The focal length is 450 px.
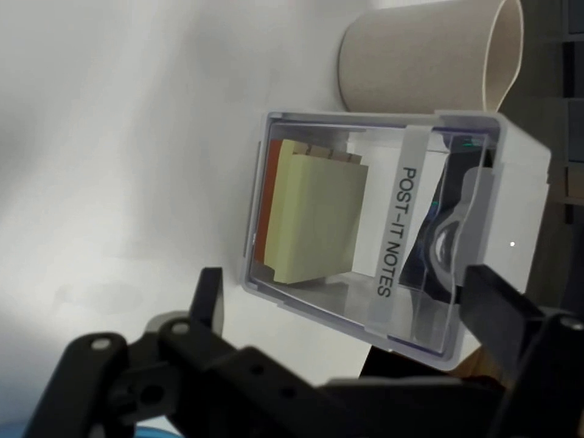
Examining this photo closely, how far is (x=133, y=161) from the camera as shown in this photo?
20.8cm

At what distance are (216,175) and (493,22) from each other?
179 mm

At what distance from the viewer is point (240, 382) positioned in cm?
8.7

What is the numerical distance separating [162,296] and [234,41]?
14.5 cm

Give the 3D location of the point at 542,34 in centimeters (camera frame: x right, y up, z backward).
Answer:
(193.9, 143.3, -362.9)

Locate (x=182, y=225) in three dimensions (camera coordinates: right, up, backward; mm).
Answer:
(-60, -4, -240)

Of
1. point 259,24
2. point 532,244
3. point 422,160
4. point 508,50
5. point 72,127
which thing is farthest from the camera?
point 508,50

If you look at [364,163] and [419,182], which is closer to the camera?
[419,182]

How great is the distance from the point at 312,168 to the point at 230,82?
6.8cm

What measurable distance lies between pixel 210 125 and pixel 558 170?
533.6cm

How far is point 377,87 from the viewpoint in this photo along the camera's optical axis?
1.015ft

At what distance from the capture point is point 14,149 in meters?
0.165

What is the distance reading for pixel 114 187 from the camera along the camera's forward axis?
7.99 inches

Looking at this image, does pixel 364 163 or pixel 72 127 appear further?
pixel 364 163

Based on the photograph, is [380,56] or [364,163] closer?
[380,56]

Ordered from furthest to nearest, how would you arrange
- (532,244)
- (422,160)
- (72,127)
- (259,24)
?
1. (532,244)
2. (259,24)
3. (422,160)
4. (72,127)

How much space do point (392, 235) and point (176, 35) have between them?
14.1 centimetres

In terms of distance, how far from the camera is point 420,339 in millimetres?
215

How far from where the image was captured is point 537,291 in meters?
4.827

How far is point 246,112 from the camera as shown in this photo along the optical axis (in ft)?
0.863

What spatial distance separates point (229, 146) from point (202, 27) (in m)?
0.065

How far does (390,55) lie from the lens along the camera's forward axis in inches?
11.70

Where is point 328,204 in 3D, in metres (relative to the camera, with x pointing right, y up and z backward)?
(0.022, 0.009, -0.284)
